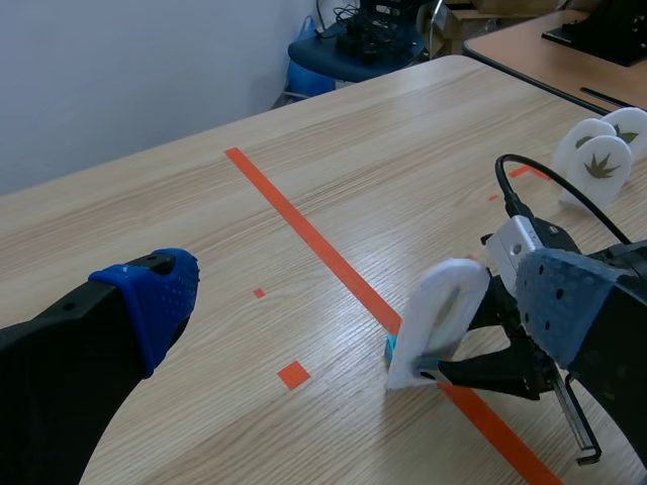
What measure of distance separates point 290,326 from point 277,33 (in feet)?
5.387

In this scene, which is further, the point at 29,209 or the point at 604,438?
the point at 29,209

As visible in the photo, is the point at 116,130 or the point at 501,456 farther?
the point at 116,130

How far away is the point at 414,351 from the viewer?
0.277 m

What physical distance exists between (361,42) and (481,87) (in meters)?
0.949

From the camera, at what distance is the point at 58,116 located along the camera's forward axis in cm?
83.6

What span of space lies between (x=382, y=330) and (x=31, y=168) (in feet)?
2.740

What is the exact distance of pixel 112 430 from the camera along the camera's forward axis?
0.292 meters

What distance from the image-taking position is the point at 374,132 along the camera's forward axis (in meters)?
0.581

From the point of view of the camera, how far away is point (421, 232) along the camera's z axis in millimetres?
443

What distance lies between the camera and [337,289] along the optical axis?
0.387 metres

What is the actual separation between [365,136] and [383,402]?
1.262 feet

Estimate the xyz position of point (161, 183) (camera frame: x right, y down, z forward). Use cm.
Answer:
(-20.4, -8.3, 48.9)

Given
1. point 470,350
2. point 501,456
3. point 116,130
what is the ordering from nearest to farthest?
point 501,456 < point 470,350 < point 116,130

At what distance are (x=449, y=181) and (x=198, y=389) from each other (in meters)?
0.379

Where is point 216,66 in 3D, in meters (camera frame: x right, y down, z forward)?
(-0.372, -0.625, 1.335)

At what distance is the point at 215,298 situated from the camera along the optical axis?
376 mm

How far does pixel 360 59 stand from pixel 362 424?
1476 millimetres

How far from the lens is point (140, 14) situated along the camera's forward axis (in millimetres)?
972

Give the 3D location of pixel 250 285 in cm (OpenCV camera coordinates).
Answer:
(-7.5, 3.4, 38.7)

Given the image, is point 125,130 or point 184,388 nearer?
point 184,388

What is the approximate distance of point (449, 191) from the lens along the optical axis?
49.4 centimetres

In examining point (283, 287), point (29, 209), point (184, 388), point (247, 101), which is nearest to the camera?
point (184, 388)
